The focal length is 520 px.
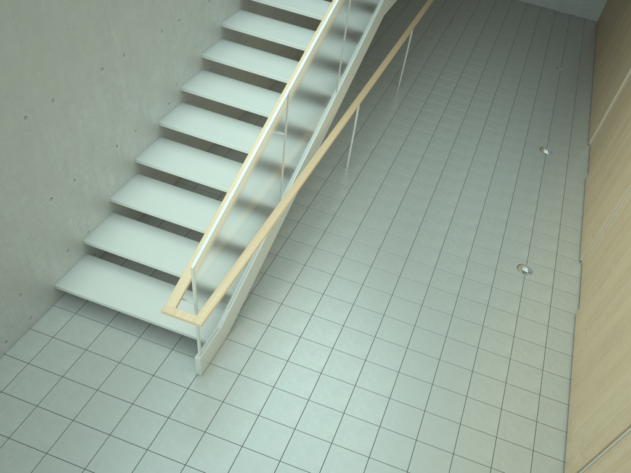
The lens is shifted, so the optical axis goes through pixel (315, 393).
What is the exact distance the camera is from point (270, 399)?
444 cm

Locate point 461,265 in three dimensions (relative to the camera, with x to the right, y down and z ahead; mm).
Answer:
(1621, -1417, 5822)

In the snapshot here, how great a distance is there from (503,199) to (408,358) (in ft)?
10.6

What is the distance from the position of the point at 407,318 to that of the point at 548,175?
12.5 feet

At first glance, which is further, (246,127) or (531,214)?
(531,214)

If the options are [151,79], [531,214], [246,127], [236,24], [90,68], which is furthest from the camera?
[531,214]

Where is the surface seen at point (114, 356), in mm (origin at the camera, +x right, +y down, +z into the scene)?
(-1731, -317, 4504)

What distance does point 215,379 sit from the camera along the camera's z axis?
4487 mm

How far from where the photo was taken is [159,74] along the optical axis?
5.05 meters

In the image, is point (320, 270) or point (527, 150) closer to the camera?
point (320, 270)

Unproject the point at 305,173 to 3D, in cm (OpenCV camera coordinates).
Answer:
(-10, -208, 498)

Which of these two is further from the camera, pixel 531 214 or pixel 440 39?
pixel 440 39

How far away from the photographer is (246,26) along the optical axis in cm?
581

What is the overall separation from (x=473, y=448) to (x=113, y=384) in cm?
305

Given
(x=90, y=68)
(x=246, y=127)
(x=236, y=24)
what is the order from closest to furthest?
(x=90, y=68), (x=246, y=127), (x=236, y=24)

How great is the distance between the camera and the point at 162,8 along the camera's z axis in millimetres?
4757

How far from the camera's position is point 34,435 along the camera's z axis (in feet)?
13.0

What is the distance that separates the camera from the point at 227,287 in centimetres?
395

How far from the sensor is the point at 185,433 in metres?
4.14

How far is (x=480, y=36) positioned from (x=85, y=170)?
8.96 m

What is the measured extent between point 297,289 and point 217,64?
9.84ft

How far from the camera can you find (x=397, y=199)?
21.1 ft

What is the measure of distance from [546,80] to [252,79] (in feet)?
17.9
